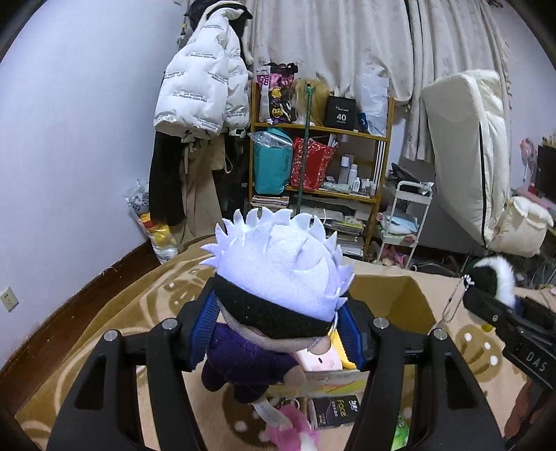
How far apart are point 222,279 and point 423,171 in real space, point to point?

138.2 cm.

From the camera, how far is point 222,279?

9.3 cm.

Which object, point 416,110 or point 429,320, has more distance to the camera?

Point 416,110.

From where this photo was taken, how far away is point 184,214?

105.8 cm.

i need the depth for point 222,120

76.7 cm.

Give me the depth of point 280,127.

98.8 cm.

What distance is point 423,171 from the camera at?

104.8 cm.

